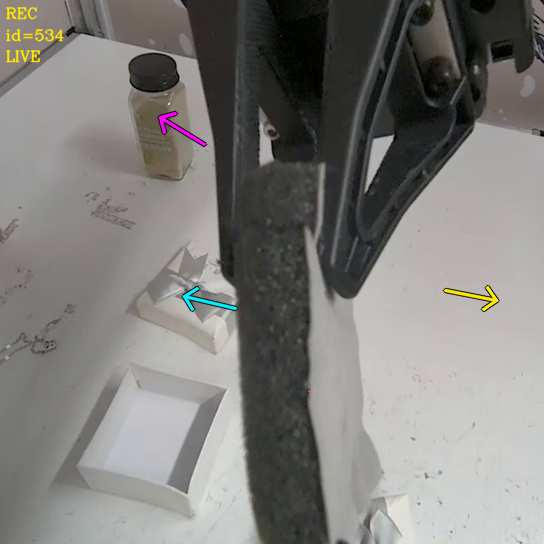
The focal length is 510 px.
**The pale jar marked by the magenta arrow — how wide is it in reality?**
around 5.1 cm

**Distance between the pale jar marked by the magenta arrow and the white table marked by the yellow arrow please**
around 33.9 cm

